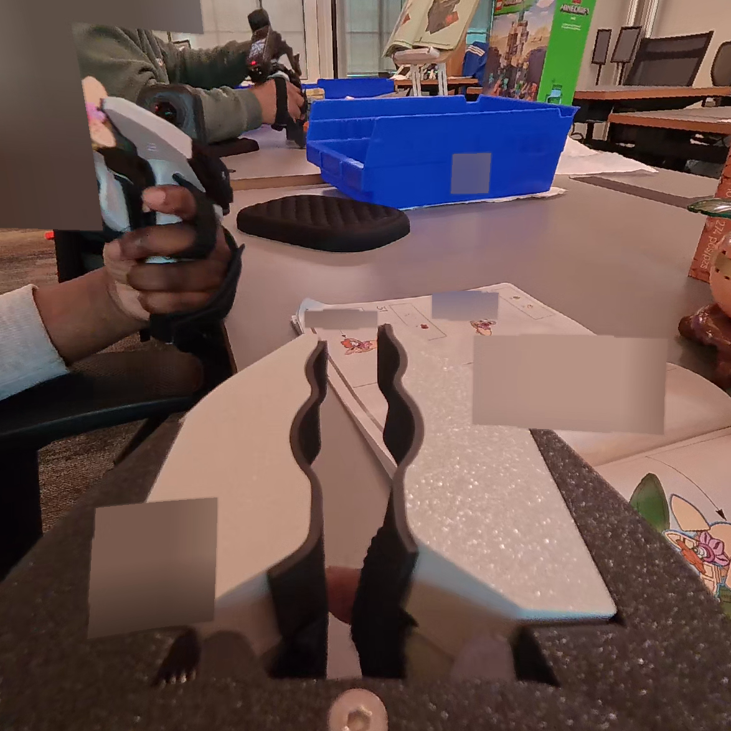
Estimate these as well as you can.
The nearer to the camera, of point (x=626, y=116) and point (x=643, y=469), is point (x=643, y=469).
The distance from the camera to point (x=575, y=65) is 97.9cm.
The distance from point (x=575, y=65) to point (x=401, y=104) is 46.5cm.
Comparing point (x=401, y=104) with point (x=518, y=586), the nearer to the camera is point (x=518, y=586).
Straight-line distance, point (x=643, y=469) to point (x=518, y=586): 15.7cm.
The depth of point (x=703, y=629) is 6.1cm.
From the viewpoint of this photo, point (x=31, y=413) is 34.0cm away.
